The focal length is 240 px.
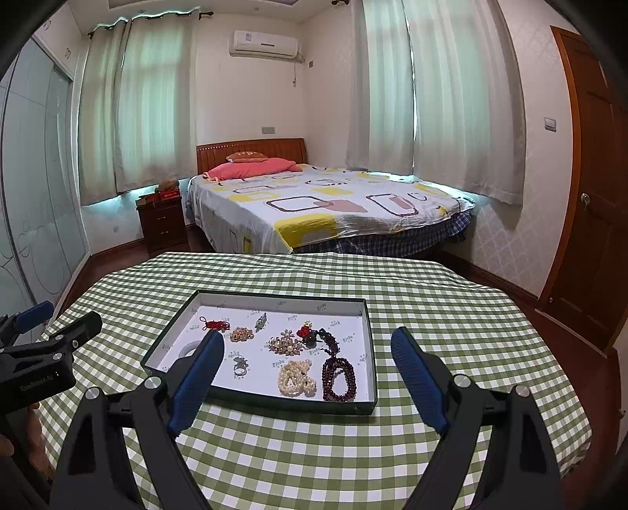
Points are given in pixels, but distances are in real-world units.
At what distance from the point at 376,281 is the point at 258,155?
2.184m

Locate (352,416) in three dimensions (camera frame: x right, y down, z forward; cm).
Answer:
(5.7, 18.2, 25.3)

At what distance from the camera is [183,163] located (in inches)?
82.30

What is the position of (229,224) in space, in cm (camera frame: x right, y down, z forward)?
(-35.4, -20.5, 105.7)

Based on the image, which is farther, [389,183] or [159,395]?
[389,183]

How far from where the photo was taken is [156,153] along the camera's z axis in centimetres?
190.7

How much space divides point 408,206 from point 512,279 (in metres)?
0.998

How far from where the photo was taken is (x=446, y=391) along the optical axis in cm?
6.7

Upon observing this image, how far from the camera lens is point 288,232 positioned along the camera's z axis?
722 millimetres

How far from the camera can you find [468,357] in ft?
1.023

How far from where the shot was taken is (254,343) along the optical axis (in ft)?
1.218

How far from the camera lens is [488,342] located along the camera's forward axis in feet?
1.089

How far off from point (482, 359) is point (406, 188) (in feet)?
4.377

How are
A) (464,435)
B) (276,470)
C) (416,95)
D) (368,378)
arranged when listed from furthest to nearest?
1. (416,95)
2. (368,378)
3. (276,470)
4. (464,435)

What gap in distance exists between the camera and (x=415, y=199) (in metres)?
1.212

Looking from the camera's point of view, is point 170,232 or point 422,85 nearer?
point 422,85

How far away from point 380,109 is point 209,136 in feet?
5.907

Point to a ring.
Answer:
(240,367)
